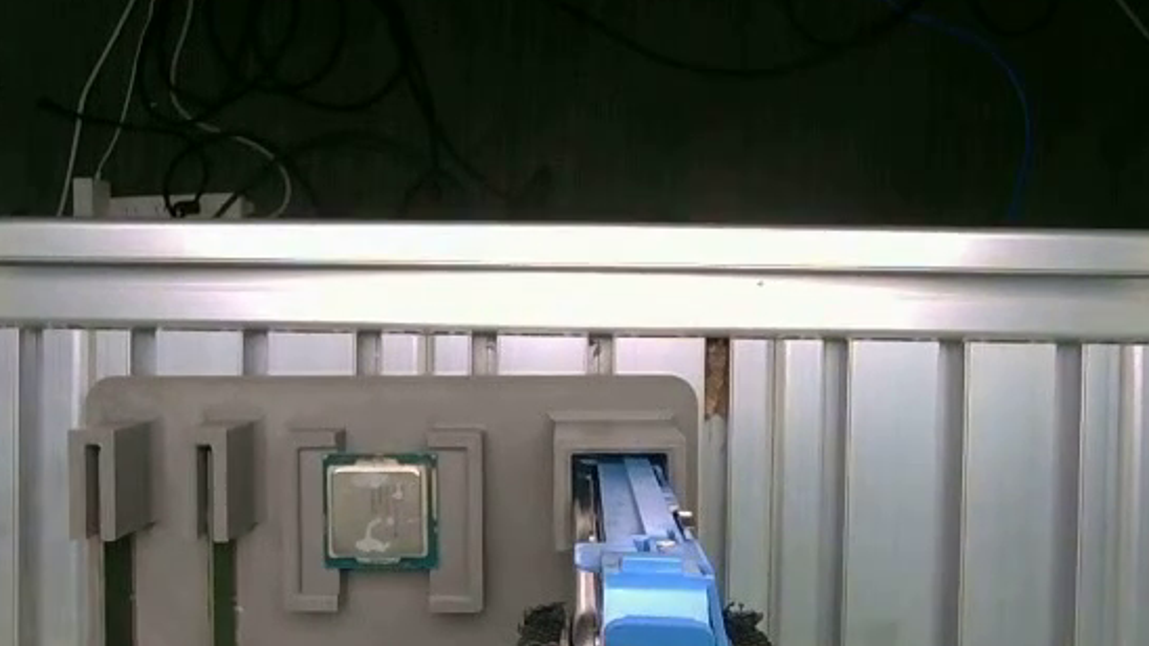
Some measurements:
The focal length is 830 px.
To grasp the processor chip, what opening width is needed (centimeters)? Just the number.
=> 3.5
